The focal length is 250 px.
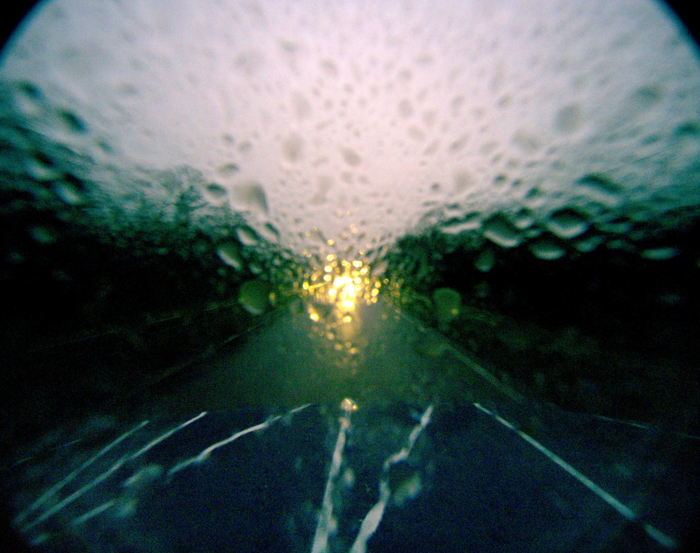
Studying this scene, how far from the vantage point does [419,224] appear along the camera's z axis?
31.6 metres

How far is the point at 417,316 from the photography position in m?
9.95

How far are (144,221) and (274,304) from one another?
46141mm

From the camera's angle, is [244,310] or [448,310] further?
[448,310]

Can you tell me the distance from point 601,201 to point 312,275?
72.0 m

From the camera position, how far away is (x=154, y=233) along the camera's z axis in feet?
145

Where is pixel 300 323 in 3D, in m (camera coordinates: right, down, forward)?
(-1.86, 1.61, 8.95)

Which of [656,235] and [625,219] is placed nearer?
[656,235]

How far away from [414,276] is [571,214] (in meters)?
21.2

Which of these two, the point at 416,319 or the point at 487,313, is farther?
the point at 487,313

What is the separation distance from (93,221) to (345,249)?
1449 inches

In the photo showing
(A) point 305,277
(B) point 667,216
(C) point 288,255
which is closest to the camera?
(B) point 667,216

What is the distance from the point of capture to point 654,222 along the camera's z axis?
21.6 ft

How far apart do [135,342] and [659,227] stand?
13.1m

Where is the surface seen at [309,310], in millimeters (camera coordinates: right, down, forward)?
(-2095, 1568, 12175)

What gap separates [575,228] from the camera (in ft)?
31.4

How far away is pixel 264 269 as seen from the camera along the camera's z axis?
4372cm

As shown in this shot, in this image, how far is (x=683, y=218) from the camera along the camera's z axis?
6.66 meters

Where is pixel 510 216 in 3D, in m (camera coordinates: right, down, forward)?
(9.03, -3.55, 13.92)

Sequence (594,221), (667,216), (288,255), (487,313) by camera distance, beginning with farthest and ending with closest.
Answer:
(288,255)
(487,313)
(594,221)
(667,216)

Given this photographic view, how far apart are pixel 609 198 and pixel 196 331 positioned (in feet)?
52.8

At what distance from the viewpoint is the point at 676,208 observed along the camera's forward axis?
6.27 m

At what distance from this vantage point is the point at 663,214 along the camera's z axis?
6.77 metres
